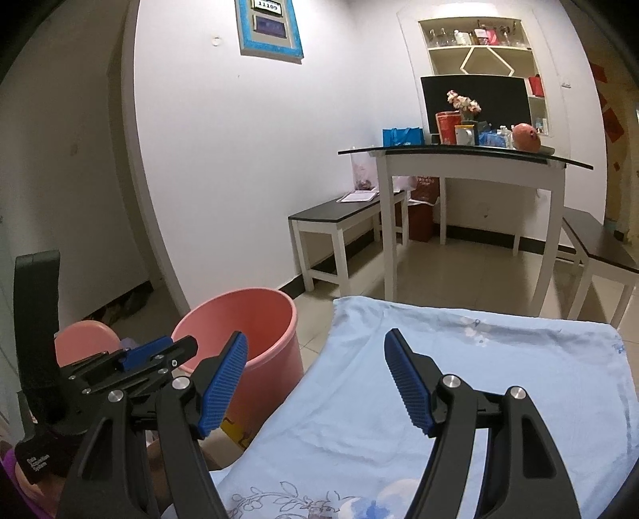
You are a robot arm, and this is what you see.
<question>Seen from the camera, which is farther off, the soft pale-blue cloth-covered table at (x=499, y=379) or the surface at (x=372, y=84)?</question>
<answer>surface at (x=372, y=84)</answer>
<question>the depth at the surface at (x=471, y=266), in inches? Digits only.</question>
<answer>53.6</answer>
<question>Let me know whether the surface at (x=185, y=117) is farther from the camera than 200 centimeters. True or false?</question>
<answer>False.</answer>
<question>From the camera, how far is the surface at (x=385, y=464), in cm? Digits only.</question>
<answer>17.7</answer>
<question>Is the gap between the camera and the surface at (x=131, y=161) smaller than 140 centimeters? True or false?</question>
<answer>True.</answer>
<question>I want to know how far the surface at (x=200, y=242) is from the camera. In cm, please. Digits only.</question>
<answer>90.9</answer>
